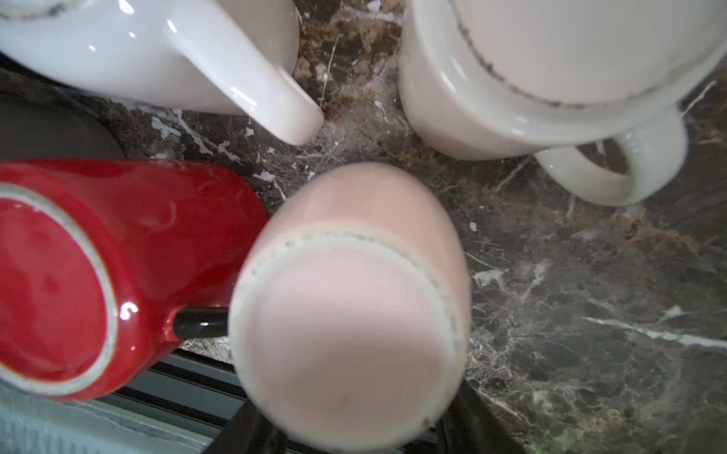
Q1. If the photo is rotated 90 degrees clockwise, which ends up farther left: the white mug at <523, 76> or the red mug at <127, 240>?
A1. the red mug

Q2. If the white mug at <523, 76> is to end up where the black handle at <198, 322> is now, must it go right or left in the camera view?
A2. left

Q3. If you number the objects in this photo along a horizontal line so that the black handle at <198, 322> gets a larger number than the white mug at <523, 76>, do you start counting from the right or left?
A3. right

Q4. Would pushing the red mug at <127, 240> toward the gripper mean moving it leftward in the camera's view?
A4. no

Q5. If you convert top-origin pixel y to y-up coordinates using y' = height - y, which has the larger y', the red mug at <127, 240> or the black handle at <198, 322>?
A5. the red mug

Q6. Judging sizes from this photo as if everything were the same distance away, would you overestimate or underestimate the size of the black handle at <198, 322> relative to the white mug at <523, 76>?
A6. underestimate

